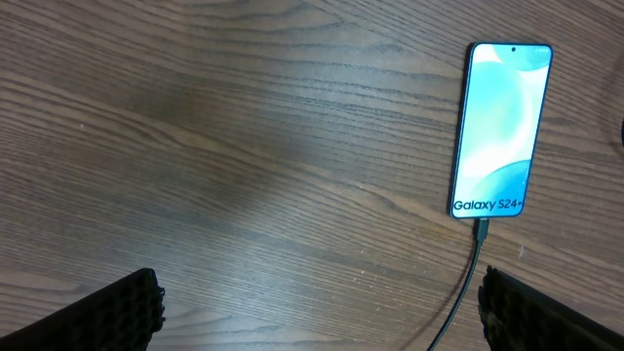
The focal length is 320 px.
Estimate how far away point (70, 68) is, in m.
0.235
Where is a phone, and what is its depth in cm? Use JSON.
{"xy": [508, 71], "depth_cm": 27.0}
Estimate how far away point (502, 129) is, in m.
0.283
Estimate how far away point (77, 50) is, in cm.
23.2
